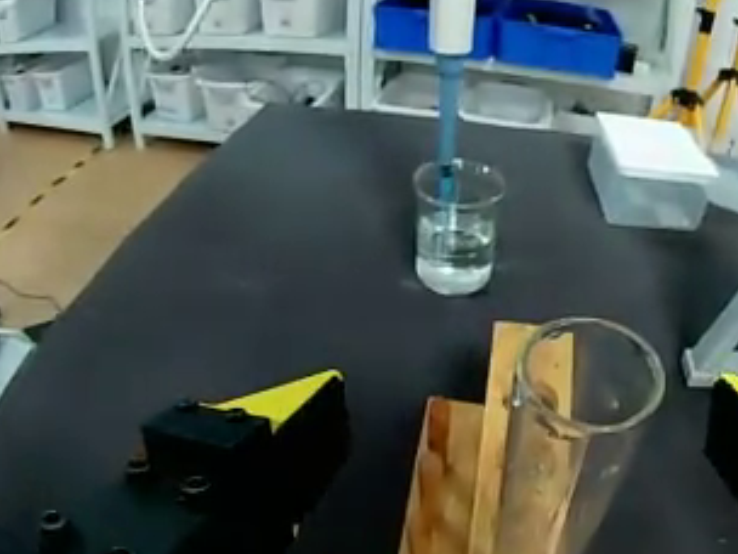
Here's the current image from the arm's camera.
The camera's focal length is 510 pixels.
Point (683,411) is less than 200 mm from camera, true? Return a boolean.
false

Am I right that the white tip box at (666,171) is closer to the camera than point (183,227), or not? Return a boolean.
true

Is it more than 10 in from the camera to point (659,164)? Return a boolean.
true

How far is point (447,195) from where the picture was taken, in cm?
35.1 cm

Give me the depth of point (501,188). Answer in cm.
34.6 cm

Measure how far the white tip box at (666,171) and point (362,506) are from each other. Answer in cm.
37.2 cm

